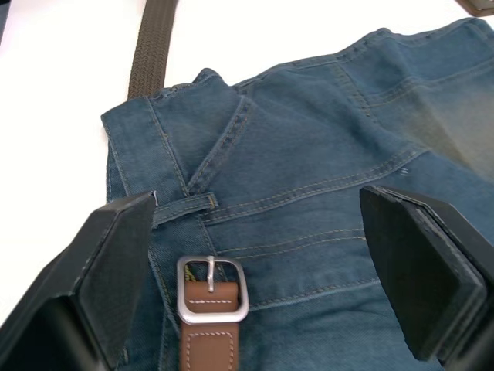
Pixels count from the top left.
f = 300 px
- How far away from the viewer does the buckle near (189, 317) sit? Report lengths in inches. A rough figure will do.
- About 6in from the camera.
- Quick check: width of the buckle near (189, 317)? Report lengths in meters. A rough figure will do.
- Best guess: 0.03m.
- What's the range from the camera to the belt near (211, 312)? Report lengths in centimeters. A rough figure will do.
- I'd estimate 15cm.
